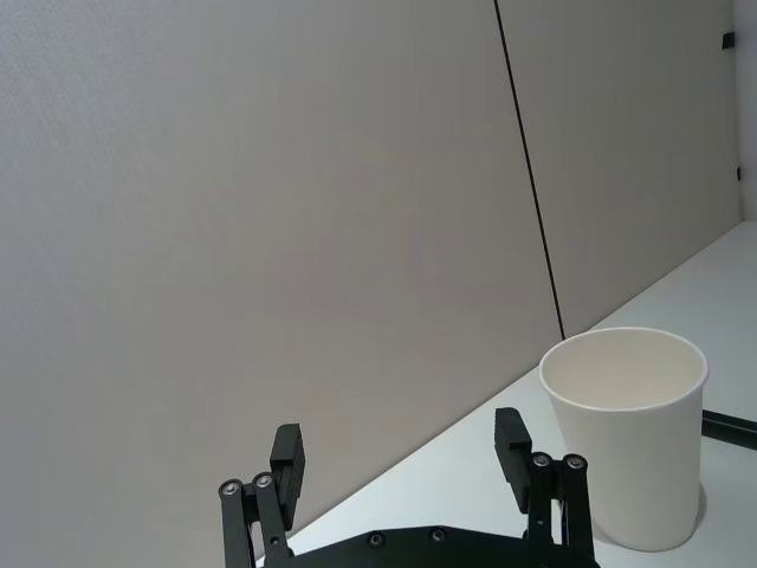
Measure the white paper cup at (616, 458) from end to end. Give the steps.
Physical size ≈ 12.7 cm
Edge pixels: (611, 537), (626, 328)
Size in the image = √((626 - 611)² + (537 - 328)²) = 210 px
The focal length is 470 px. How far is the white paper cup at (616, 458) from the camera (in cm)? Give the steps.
Distance from the camera = focal length · physical size / size in the image = 470 · 12.7 / 210 = 28.4 cm
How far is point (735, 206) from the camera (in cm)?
67.9
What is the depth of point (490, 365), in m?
0.461
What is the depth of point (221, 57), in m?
0.304
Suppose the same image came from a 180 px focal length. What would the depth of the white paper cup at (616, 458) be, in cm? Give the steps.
Distance from the camera = focal length · physical size / size in the image = 180 · 12.7 / 210 = 10.9 cm
